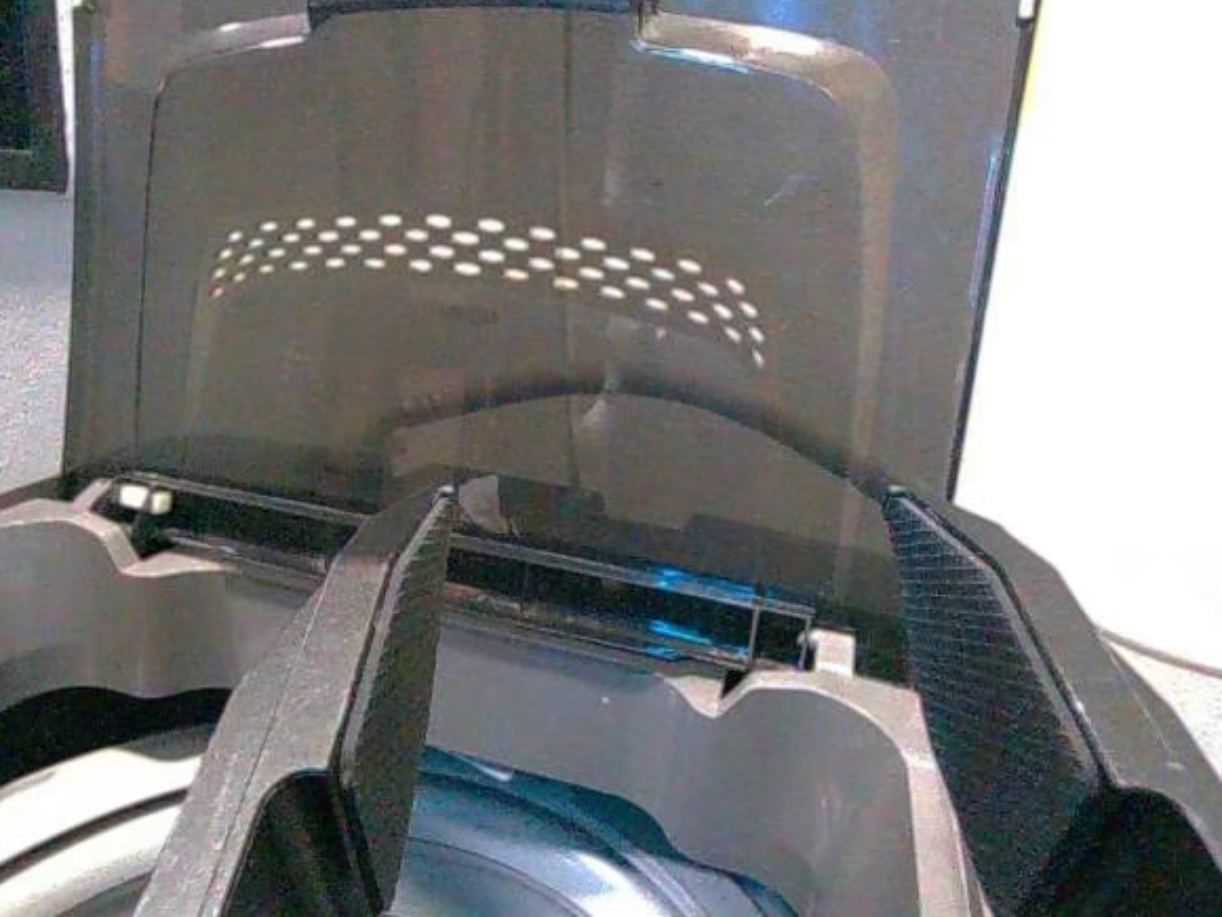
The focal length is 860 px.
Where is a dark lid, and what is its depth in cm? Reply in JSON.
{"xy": [586, 216], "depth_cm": 34.2}
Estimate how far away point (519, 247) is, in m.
0.35
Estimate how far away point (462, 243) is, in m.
0.36
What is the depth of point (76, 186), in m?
0.42
